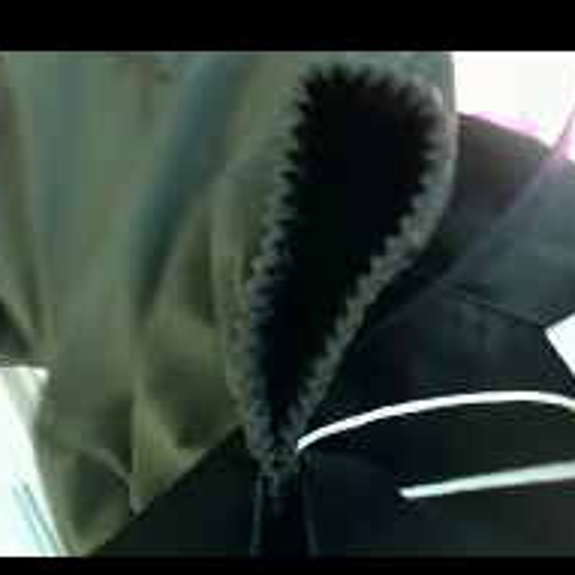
Tell me the distance from the viewpoint to point column 161, row 522. Give it in m.
=> 0.10
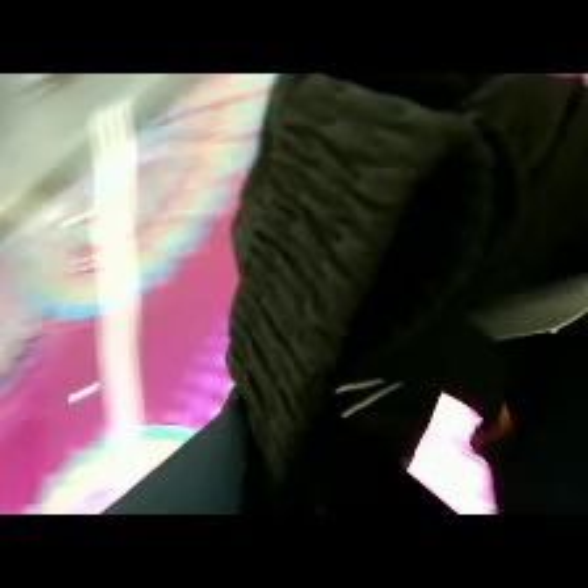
Tell me the distance from the viewpoint to point column 161, row 492. Give it in m.
=> 0.11
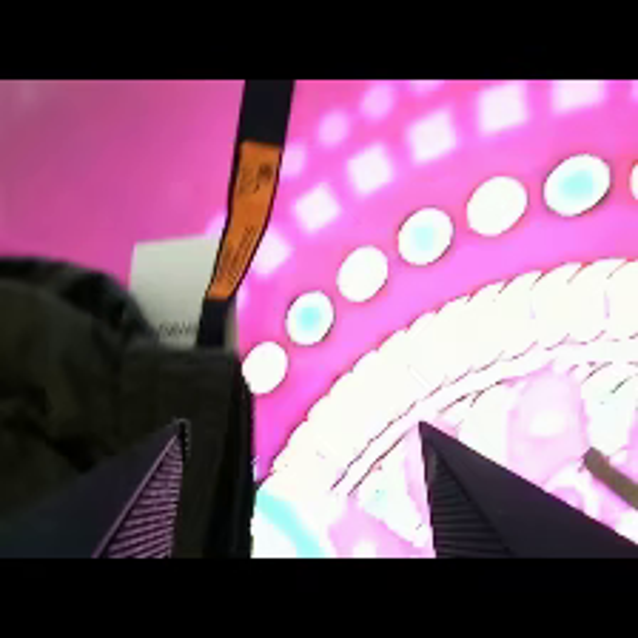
Tell me the distance from the viewpoint to point column 610, row 309. Give it in m.
=> 0.28
